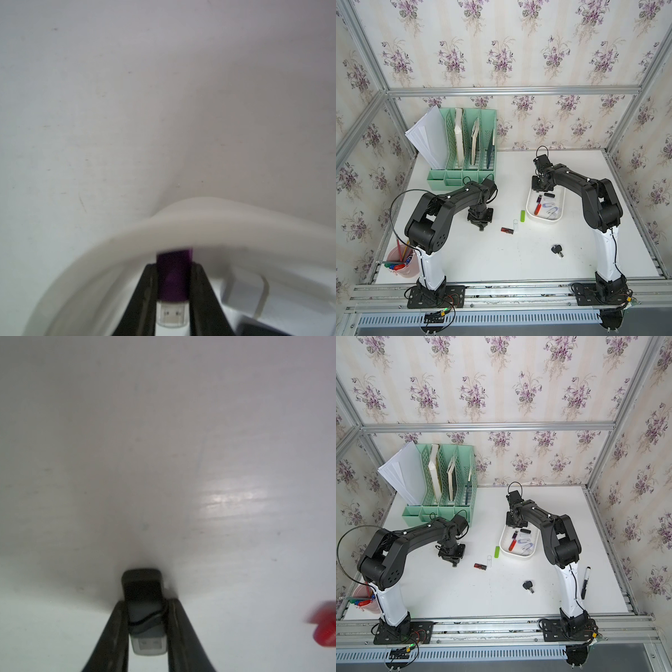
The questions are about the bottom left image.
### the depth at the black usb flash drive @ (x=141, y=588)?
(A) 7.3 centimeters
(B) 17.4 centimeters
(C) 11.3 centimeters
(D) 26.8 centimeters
(A)

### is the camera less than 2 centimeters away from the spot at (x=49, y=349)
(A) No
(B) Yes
(A)

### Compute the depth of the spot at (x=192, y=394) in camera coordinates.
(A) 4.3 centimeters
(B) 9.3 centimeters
(A)

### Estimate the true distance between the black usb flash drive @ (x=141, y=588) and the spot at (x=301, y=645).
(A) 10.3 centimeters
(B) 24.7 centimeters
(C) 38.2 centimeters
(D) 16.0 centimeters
(A)

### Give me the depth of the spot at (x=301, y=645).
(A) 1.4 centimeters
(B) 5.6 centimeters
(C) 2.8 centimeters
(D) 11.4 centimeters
(D)

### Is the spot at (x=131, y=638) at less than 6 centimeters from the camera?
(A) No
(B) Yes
(A)

